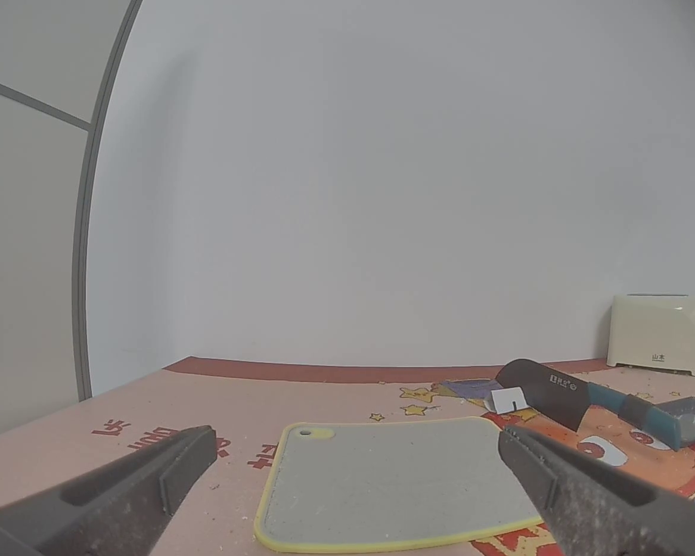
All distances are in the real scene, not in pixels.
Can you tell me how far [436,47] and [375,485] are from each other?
35.18 inches

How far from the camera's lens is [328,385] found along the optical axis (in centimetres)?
52.0

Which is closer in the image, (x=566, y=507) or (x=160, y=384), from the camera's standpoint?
(x=566, y=507)

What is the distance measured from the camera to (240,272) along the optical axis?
663 mm

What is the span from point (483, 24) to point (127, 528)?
1046mm

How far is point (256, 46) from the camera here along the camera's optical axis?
682 millimetres

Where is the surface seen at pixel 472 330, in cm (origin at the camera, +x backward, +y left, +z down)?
(-63.6, -27.1, 11.3)

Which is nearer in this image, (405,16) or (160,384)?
(160,384)

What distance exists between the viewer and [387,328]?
0.644m

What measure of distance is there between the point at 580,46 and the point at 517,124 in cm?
41.2

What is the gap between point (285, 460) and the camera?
271 millimetres

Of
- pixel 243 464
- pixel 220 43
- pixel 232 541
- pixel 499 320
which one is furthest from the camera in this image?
pixel 220 43

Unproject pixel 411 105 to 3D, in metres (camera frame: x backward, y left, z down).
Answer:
(-0.658, -0.147, -0.401)

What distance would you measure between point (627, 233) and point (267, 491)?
930mm

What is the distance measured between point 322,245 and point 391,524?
0.538 metres

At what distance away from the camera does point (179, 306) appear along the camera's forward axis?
2.189 feet

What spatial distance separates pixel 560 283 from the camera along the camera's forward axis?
629 millimetres

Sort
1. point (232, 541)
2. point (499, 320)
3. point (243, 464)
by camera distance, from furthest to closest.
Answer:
point (499, 320) → point (243, 464) → point (232, 541)

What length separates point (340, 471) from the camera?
258 millimetres

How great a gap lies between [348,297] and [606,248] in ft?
2.119

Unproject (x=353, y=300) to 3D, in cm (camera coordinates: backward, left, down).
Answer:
(-64.9, -1.3, 4.6)

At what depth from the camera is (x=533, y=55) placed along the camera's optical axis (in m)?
0.648

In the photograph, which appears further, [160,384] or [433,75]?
[433,75]
